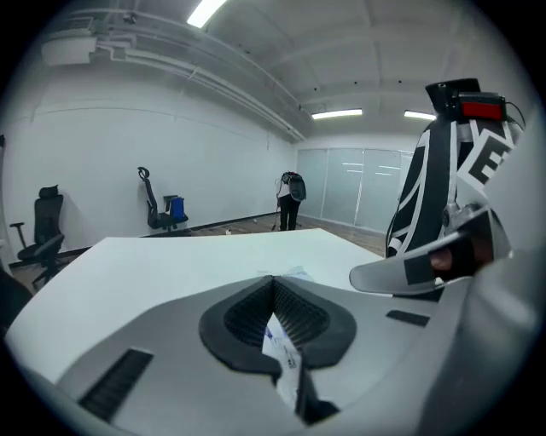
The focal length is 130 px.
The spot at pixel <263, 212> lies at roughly twelve feet from the camera.
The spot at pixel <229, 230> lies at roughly eight feet from the camera.
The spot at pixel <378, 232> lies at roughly ten feet from the camera.
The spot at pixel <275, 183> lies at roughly thirteen feet from the camera.
